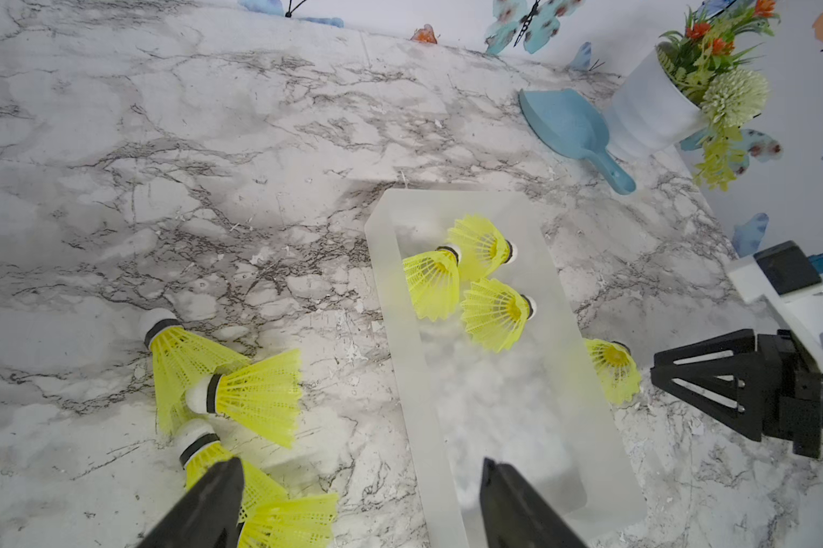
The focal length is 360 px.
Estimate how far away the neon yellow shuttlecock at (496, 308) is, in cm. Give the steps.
Actual span ≈ 5.9 cm
Edges: (476, 342), (510, 287)
Apparent span = sqrt((510 - 476)^2 + (342 - 287)^2) = 65 px
Distance from the camera = focal length * actual span / apparent span = 360 * 5.9 / 65 = 32.7 cm
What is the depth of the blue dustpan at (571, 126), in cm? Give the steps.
Actual span ≈ 18.8 cm
Edges: (530, 91), (633, 179)
Apparent span = sqrt((633 - 530)^2 + (179 - 91)^2) = 135 px
Distance from the camera = focal length * actual span / apparent span = 360 * 18.8 / 135 = 50.1 cm
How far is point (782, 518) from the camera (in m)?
0.41
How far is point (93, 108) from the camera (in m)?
0.32
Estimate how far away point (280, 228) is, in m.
0.34
